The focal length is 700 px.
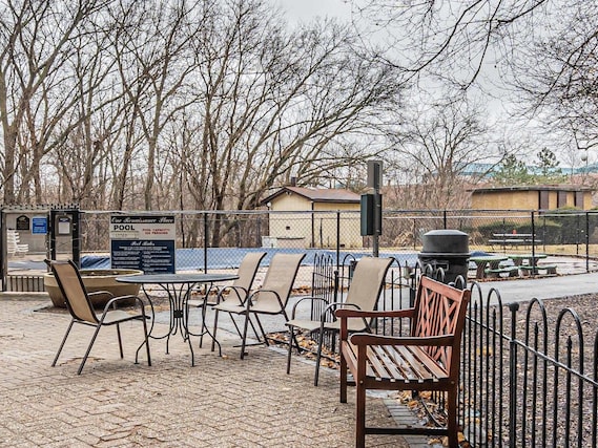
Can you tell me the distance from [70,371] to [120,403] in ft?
4.28

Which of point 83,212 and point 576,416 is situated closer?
point 576,416

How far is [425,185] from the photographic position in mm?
36216

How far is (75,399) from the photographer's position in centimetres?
524

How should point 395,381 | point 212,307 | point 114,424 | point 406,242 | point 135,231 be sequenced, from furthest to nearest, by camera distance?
point 406,242 → point 135,231 → point 212,307 → point 114,424 → point 395,381

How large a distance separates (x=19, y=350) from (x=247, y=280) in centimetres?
252

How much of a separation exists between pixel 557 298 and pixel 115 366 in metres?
7.40

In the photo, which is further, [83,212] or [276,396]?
[83,212]

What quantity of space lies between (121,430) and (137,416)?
1.10 feet

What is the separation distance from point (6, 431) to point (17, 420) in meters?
0.26

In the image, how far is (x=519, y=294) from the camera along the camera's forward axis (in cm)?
1193

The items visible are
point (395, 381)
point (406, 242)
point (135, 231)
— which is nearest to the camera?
point (395, 381)

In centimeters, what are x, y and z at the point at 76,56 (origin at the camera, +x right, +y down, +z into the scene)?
(-749, -565, 2345)

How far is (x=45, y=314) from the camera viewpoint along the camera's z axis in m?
10.3

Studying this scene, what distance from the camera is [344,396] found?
200 inches

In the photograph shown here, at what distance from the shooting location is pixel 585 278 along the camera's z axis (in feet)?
47.1

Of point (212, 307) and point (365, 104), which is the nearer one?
point (212, 307)

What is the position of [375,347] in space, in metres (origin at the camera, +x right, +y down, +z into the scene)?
(0.54, 0.87, 4.88)

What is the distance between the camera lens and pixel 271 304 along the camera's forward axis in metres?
7.58

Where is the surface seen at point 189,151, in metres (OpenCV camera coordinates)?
(-4.47, -2.97, 28.54)

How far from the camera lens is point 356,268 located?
6446mm

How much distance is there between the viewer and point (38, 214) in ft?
42.3

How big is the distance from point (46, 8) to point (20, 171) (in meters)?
5.39
